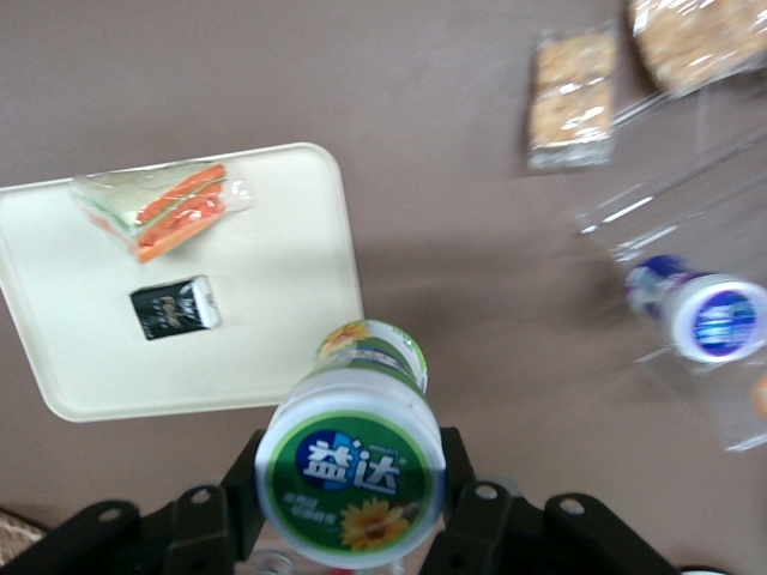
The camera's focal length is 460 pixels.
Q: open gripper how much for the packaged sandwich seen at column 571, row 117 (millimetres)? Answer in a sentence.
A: The width across the packaged sandwich seen at column 571, row 117 works out to 63 mm.
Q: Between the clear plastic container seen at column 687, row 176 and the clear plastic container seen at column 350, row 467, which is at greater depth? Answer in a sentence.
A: Between the clear plastic container seen at column 350, row 467 and the clear plastic container seen at column 687, row 176, the one that lies farther from the camera is the clear plastic container seen at column 687, row 176.
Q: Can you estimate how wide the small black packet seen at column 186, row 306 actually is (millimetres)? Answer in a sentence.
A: The breadth of the small black packet seen at column 186, row 306 is about 54 mm.
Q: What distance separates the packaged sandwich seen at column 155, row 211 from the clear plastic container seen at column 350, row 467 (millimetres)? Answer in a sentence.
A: Between the packaged sandwich seen at column 155, row 211 and the clear plastic container seen at column 350, row 467, the distance is 338 mm.
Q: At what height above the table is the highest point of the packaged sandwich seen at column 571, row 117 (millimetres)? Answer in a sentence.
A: The top of the packaged sandwich seen at column 571, row 117 is 51 mm above the table.
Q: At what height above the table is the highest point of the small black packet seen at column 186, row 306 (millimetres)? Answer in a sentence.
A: Measured up from the table, the highest point of the small black packet seen at column 186, row 306 is at 32 mm.
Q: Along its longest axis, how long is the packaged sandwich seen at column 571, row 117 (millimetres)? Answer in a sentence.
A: The actual length of the packaged sandwich seen at column 571, row 117 is close to 112 mm.
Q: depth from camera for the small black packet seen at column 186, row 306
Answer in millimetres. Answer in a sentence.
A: The depth of the small black packet seen at column 186, row 306 is 458 mm.
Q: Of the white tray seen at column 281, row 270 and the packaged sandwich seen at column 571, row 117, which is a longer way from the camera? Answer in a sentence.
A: Out of the white tray seen at column 281, row 270 and the packaged sandwich seen at column 571, row 117, the one further from the camera is the white tray.
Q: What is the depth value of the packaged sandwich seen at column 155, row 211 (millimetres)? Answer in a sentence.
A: The packaged sandwich seen at column 155, row 211 lies at roughly 384 mm from the camera.
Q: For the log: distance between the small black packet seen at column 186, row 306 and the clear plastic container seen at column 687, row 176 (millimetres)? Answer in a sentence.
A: The distance of the small black packet seen at column 186, row 306 from the clear plastic container seen at column 687, row 176 is about 492 mm.
